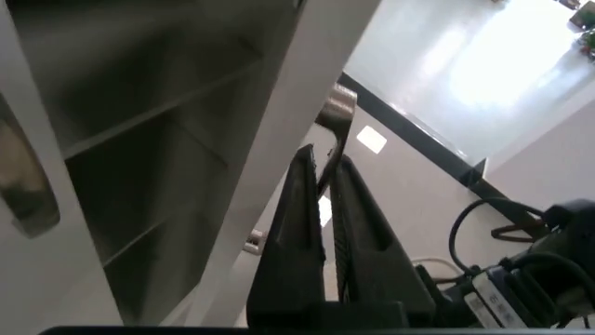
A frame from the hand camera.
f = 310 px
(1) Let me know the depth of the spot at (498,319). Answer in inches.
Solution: 8.5
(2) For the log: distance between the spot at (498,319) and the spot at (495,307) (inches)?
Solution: 0.3
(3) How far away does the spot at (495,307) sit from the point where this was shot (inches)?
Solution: 8.6
